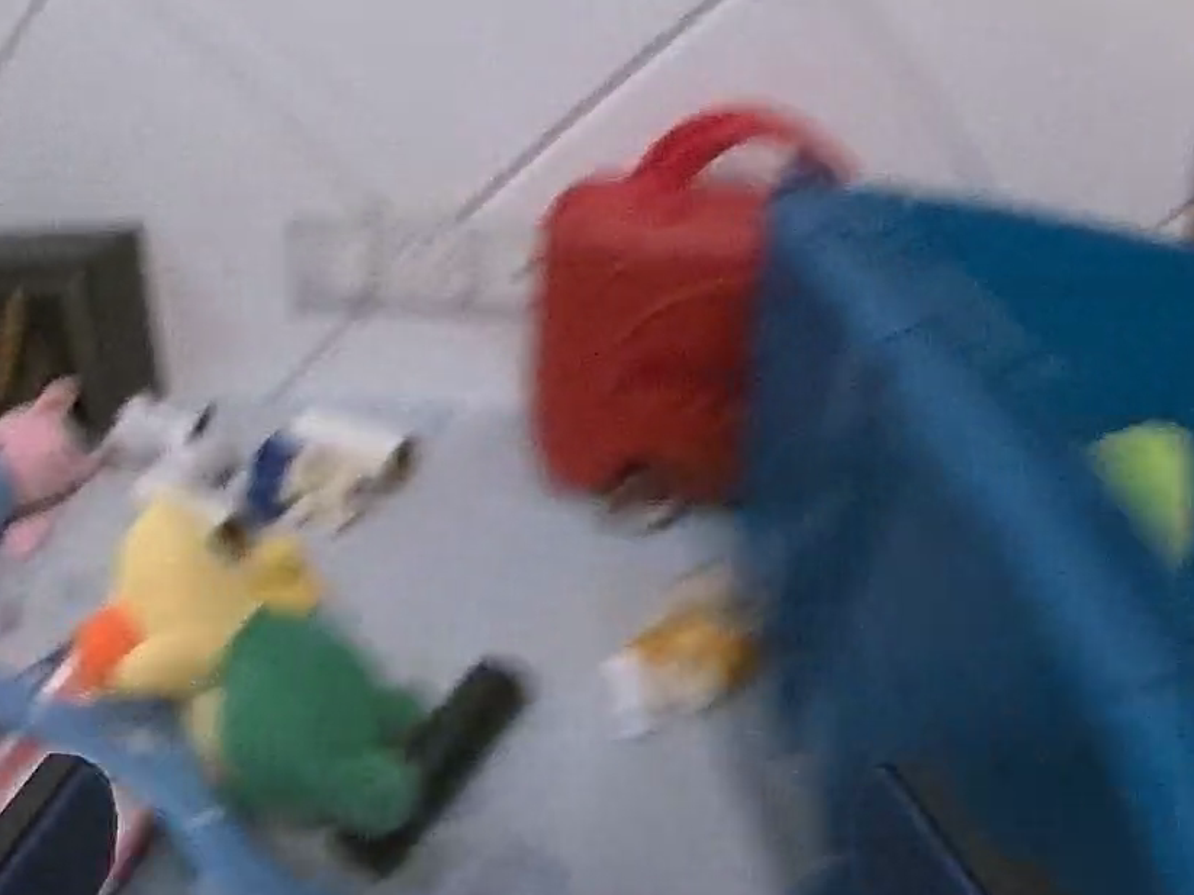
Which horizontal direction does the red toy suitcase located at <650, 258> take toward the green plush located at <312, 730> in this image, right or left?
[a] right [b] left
b

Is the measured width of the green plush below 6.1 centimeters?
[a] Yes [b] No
b

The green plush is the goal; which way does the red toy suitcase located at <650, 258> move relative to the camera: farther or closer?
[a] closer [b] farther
a

